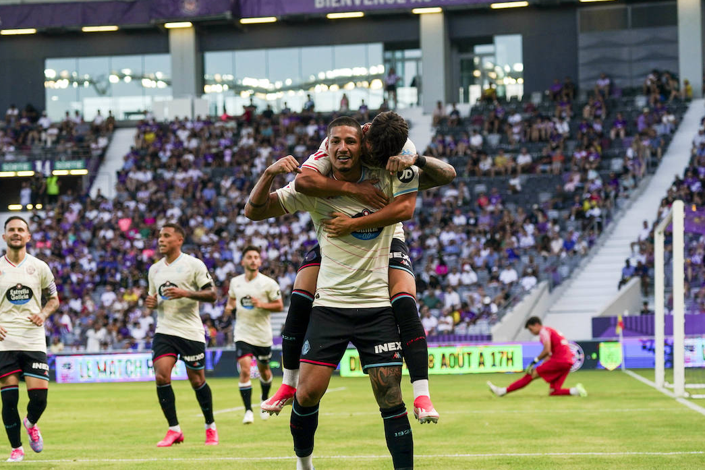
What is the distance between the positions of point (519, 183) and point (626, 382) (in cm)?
1781

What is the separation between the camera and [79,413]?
19771 mm

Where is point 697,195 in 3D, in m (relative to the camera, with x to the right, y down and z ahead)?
(10.92, -1.25, 37.92)

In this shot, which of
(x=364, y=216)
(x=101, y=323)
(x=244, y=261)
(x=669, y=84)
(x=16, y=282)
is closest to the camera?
(x=364, y=216)

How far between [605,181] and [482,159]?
482cm

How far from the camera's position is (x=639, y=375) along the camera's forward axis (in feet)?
92.2

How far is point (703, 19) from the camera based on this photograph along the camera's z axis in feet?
160

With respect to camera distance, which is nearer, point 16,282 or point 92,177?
point 16,282

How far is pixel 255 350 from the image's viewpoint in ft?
56.6

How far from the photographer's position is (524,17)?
2022 inches

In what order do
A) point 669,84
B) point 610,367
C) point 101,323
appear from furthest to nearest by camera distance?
point 669,84
point 101,323
point 610,367

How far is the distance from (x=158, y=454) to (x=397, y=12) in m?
41.3

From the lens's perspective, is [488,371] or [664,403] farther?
[488,371]

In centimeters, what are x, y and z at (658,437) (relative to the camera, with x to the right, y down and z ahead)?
(331, 219, 1291)

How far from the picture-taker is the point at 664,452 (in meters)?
11.3

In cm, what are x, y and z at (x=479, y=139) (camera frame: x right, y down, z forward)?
(485, -364, 4577)

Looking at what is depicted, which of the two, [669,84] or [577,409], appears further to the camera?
[669,84]

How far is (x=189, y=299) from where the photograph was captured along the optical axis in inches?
536

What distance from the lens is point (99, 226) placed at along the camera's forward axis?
44.3 metres

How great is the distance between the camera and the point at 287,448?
1247cm

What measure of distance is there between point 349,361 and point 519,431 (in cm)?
1781

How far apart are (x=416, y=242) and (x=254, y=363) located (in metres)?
9.85

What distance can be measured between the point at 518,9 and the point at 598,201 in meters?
14.1
